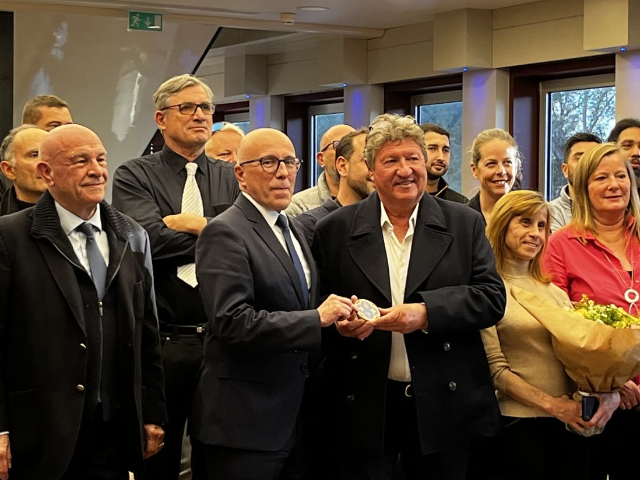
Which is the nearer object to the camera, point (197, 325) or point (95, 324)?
point (95, 324)

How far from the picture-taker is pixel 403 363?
14.2 feet

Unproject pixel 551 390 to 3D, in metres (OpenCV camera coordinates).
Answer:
(0.70, 0.46, 4.51)

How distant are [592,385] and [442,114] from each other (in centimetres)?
777

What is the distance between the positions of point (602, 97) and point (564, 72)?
0.34 metres

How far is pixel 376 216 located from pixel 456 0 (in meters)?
6.13

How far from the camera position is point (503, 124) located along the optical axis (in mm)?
10940

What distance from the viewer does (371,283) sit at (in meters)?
4.28

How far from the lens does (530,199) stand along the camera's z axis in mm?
4602

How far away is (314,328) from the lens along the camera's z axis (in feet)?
13.2

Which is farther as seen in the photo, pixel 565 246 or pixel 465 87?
pixel 465 87

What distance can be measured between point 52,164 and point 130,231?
296mm

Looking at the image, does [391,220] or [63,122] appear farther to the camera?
[63,122]

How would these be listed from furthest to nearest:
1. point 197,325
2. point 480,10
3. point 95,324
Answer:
point 480,10 > point 197,325 > point 95,324

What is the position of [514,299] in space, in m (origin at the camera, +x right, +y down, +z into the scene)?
(0.59, 0.18, 4.54)

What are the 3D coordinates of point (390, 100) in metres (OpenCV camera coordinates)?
(0.59, -1.16, 12.39)

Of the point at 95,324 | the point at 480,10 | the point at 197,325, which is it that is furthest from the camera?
the point at 480,10

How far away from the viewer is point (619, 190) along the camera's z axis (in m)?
4.59

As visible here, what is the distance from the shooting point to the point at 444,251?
169 inches

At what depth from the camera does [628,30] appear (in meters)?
9.15

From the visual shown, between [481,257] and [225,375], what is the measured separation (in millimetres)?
827

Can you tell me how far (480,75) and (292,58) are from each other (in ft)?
10.2

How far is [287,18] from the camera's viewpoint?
1083 cm
